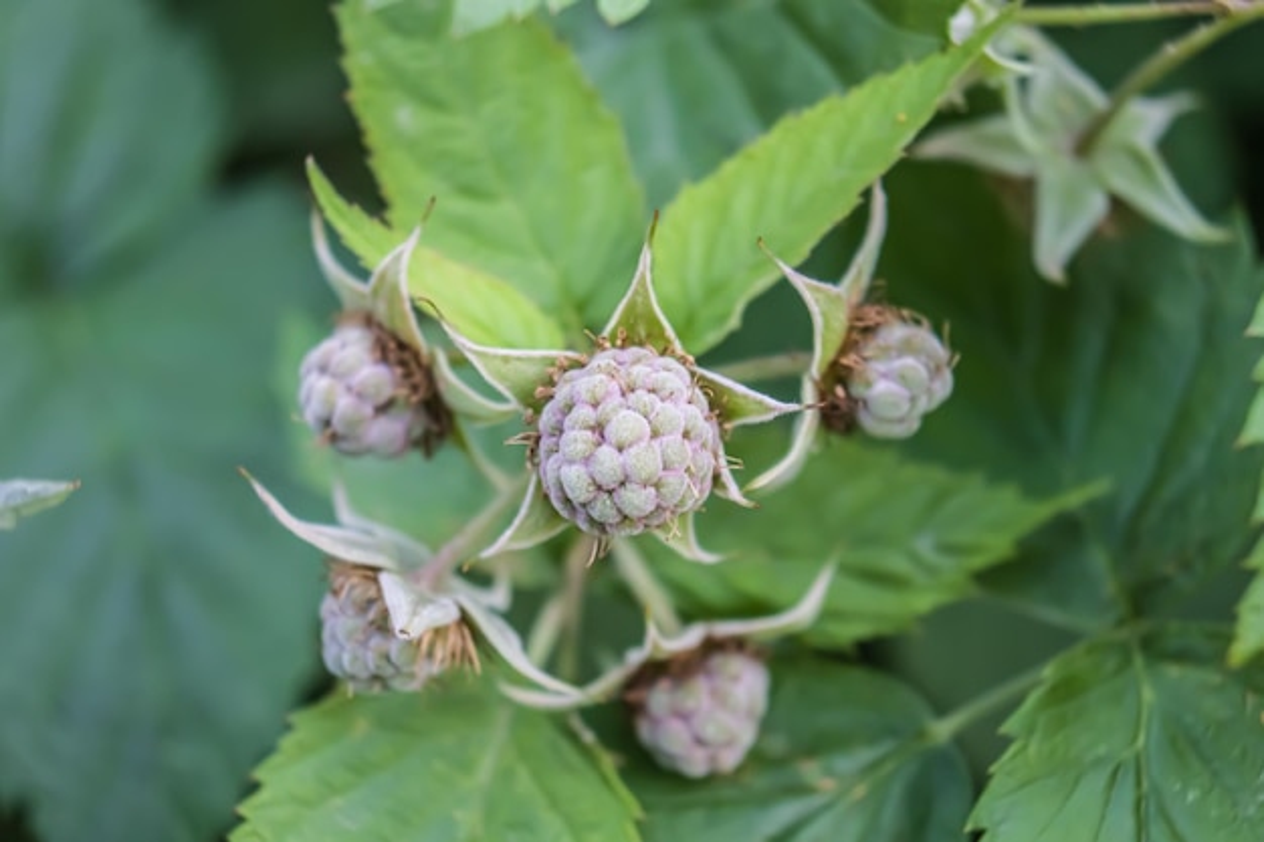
How much extra distance from the camera does the spot at pixel column 138, row 489 have compared with the spot at pixel column 1091, row 398? I need it in mm. Just the number.

34

Depth reading at the green leaf seen at column 863, row 536? I need it in mm. Just the number.

179

Along the viewing direction, how far away is the unripe raspberry seen at column 626, row 443? I need it in mm. Just the number.

143

How far are the green leaf seen at column 863, row 536 and the unripe raspberry seen at column 626, row 443 from each other? I need it in mm. Just the number.

41

